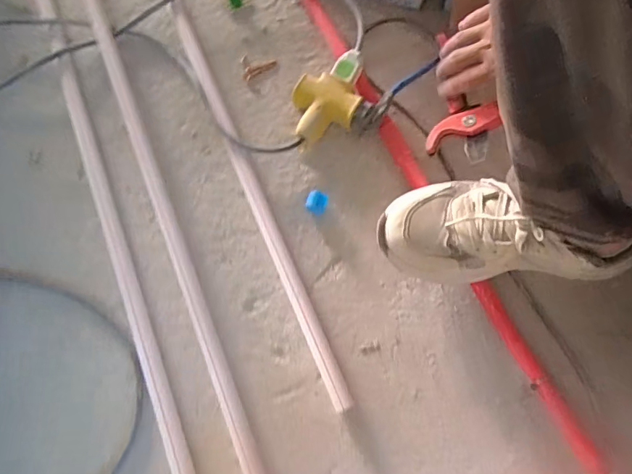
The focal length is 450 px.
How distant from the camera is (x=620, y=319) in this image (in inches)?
19.58

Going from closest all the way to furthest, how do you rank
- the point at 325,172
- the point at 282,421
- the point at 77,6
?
the point at 282,421 → the point at 325,172 → the point at 77,6

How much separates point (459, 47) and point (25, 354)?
609mm

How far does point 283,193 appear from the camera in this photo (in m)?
0.554

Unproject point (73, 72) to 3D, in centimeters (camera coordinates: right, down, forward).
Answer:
(-32.7, -22.2, 60.8)

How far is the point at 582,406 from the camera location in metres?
0.489

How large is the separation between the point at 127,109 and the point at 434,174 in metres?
0.396

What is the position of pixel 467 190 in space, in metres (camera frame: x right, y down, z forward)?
(0.164, -0.050, 0.486)

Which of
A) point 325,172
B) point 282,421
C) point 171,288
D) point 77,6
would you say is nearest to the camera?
point 282,421

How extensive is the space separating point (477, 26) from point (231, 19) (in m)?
0.344

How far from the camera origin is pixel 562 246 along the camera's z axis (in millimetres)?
421

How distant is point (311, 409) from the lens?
46.3 cm

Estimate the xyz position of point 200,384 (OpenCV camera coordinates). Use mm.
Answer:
(-120, 154, 469)

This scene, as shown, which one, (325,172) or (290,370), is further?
(325,172)

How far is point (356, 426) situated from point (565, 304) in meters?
0.270

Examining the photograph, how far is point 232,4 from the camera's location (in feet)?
2.169

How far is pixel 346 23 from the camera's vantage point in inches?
25.50

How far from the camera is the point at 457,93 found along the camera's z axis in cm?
55.9

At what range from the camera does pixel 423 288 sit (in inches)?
20.34

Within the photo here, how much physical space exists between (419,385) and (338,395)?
0.090 m

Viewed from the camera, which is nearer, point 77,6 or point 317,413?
point 317,413

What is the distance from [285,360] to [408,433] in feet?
0.477

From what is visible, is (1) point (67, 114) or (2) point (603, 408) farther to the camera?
(1) point (67, 114)
